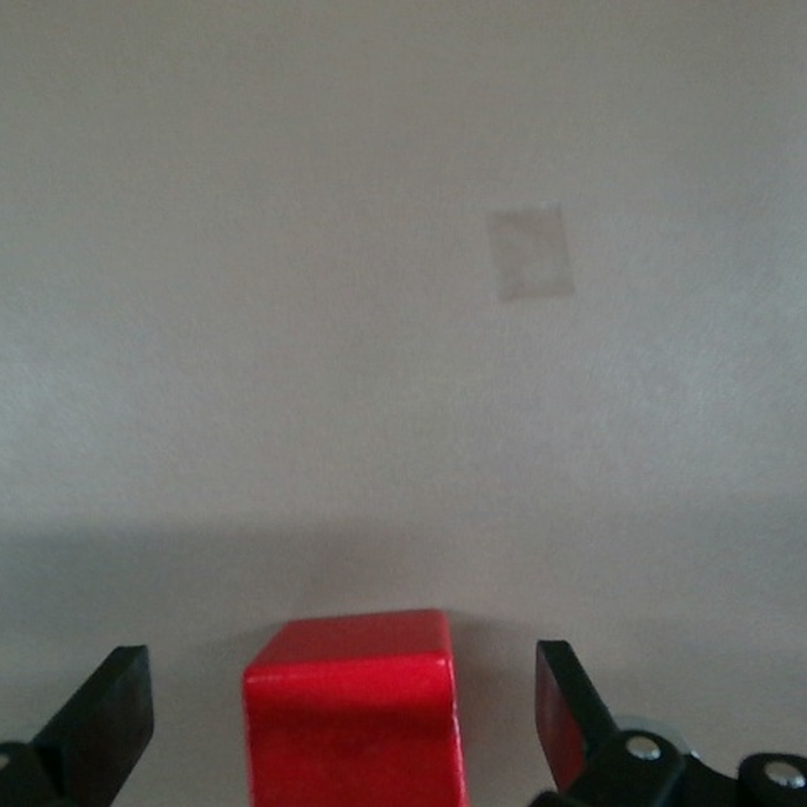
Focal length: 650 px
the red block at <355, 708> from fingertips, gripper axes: 3 millimeters to the right / 5 millimeters down / 16 millimeters back
